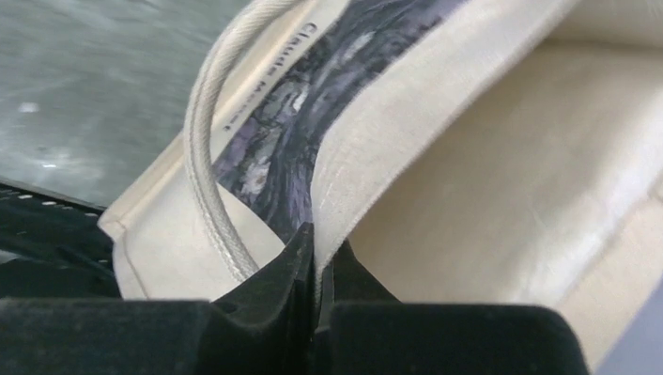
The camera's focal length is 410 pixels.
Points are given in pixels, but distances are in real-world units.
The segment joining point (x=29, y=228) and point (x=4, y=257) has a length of 1.5 inches.
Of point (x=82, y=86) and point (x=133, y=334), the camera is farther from point (x=82, y=86).
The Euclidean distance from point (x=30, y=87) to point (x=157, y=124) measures 4.4 inches.
